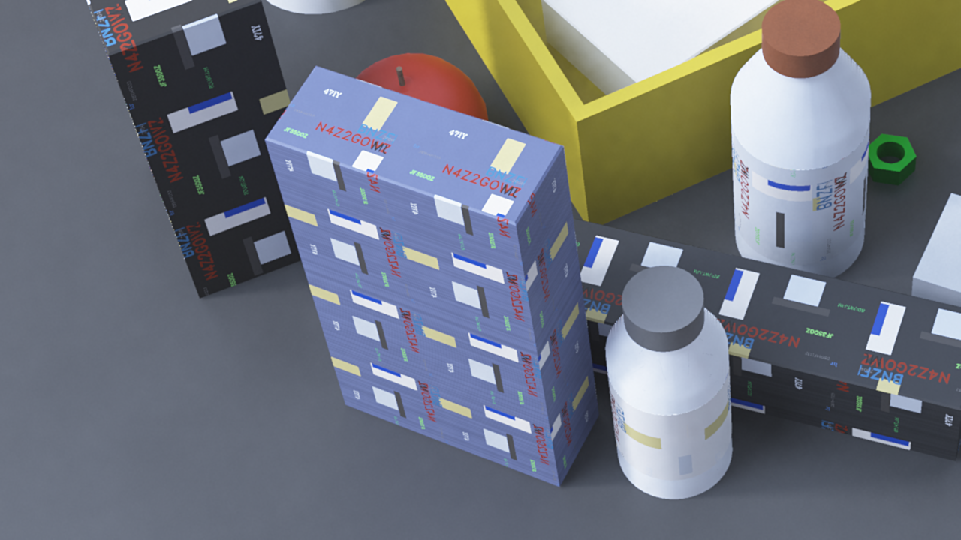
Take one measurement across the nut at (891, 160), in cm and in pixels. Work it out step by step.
True span: about 2.2 cm
Edge pixels: (888, 184), (895, 135)
Span in pixels = sqrt((895 - 888)^2 + (184 - 135)^2) = 49 px
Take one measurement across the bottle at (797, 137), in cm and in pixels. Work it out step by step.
True span: about 5.4 cm
Edge pixels: (732, 135), (868, 140)
Span in pixels = sqrt((868 - 732)^2 + (140 - 135)^2) = 136 px
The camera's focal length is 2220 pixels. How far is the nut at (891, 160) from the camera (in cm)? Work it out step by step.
Depth = focal length * true span / span in pixels = 2220 * 2.2 / 49 = 99.7 cm
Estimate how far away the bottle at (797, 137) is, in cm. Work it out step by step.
Depth = focal length * true span / span in pixels = 2220 * 5.4 / 136 = 88.1 cm
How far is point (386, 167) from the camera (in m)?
0.773
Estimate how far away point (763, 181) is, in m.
0.891
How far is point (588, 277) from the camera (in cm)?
90.7
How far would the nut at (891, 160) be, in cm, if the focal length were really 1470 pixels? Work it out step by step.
Depth = focal length * true span / span in pixels = 1470 * 2.2 / 49 = 66.0 cm
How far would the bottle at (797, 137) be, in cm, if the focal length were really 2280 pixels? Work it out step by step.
Depth = focal length * true span / span in pixels = 2280 * 5.4 / 136 = 90.5 cm
